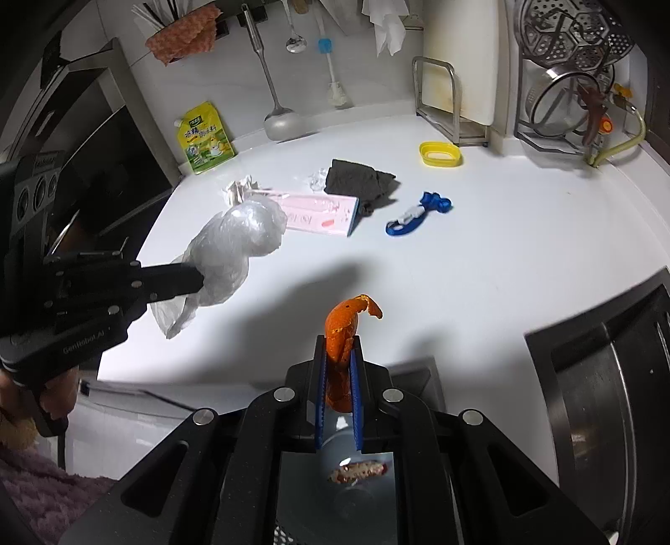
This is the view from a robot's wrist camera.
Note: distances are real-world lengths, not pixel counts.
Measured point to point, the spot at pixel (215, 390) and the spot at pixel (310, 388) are eight inches apart.
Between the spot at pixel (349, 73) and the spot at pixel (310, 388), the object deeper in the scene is the spot at pixel (349, 73).
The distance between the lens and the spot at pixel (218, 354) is ten inches.
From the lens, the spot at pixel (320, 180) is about fifteen inches away.
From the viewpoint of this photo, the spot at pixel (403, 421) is three inches away.
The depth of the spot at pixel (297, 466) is seven inches.
